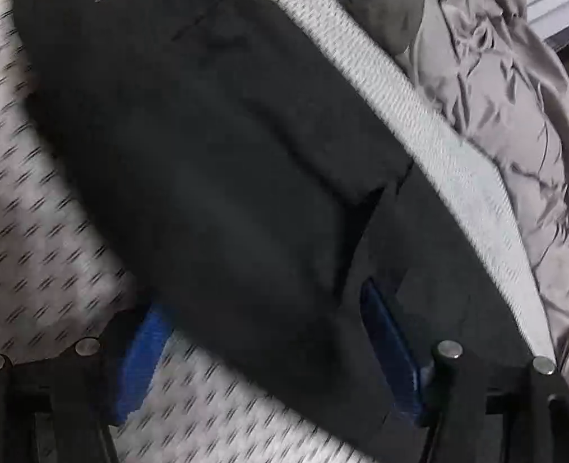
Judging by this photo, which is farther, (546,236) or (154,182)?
(546,236)

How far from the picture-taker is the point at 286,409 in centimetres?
14.5

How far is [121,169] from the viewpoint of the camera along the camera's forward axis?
10.9cm

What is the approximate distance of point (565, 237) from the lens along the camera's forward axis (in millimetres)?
563

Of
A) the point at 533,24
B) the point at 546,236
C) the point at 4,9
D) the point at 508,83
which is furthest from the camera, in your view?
the point at 533,24

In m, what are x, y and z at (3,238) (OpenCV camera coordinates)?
(-0.092, 0.005, 0.087)

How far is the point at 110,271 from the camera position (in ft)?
0.366

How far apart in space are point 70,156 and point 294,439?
15.3 cm

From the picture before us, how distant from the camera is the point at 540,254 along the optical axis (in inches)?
22.17

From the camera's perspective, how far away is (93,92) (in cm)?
10.5

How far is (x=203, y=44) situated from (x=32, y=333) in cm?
14.3

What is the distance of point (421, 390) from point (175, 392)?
0.087 meters

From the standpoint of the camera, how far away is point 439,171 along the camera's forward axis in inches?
13.66

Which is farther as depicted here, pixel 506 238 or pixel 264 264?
pixel 506 238

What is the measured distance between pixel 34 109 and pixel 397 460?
0.853 feet

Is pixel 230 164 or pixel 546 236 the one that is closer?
pixel 230 164

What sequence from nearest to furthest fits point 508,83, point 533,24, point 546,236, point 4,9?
point 4,9
point 508,83
point 546,236
point 533,24

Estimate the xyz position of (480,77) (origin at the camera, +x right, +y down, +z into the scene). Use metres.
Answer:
(0.286, -0.211, 0.408)

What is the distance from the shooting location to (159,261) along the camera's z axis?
0.383 feet

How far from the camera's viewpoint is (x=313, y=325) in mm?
146

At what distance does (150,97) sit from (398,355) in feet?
0.403

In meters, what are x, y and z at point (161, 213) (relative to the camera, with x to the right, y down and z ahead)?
(-0.042, -0.006, 0.115)

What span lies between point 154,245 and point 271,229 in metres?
0.050
